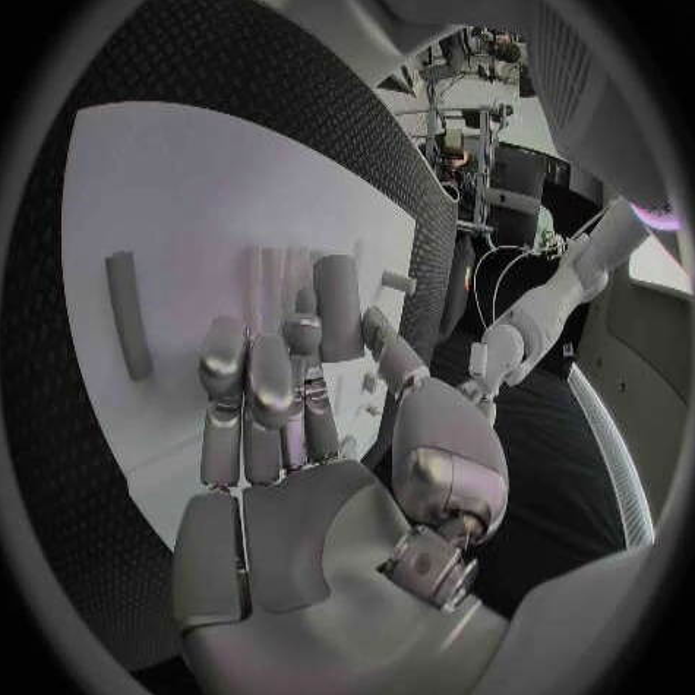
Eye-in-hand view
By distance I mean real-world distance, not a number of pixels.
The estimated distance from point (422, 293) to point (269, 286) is 365 millimeters.
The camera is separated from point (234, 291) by 112 millimeters.
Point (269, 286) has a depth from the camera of 124 millimeters.
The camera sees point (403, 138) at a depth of 213 millimeters.
